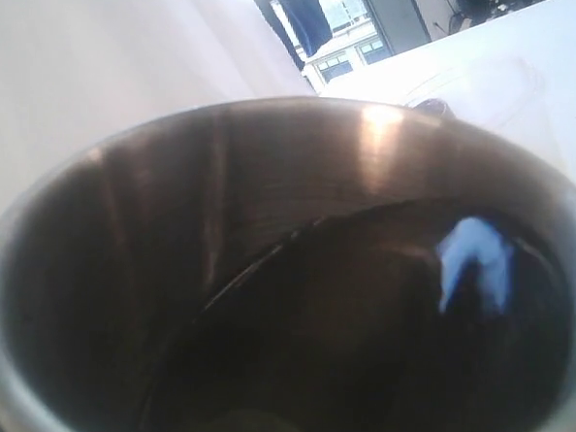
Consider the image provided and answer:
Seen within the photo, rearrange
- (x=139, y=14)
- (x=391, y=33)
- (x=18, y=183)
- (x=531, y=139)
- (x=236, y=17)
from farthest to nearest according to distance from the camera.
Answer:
1. (x=391, y=33)
2. (x=236, y=17)
3. (x=139, y=14)
4. (x=18, y=183)
5. (x=531, y=139)

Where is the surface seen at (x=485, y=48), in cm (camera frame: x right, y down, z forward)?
(28.3, -24.1, 68.3)

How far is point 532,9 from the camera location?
0.70 meters

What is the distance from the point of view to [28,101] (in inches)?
19.65

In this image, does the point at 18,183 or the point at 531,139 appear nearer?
the point at 531,139

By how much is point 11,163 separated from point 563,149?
52.6 centimetres

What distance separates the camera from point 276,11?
1.56 metres

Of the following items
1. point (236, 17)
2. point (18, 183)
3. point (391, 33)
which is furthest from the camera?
point (391, 33)

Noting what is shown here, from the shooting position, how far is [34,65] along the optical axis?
1.665 ft

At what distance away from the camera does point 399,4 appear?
232.8 centimetres

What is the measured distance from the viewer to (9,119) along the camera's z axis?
48.3 cm

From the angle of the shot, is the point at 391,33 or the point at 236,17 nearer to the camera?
the point at 236,17

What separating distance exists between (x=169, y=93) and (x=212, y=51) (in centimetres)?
11.6

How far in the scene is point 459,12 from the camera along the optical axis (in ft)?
7.92

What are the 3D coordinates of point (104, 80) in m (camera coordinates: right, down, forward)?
(-0.219, -0.162, 0.569)

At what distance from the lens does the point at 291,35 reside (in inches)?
63.41

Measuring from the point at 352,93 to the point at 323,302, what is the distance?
2.372 feet

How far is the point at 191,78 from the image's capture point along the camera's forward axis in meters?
0.67

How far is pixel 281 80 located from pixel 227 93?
135 mm

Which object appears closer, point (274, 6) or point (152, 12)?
point (152, 12)

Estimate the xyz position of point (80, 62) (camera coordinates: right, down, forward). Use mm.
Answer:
(-238, -176, 548)

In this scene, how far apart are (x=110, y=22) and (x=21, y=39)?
114 millimetres

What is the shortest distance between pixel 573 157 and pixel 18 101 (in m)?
0.53
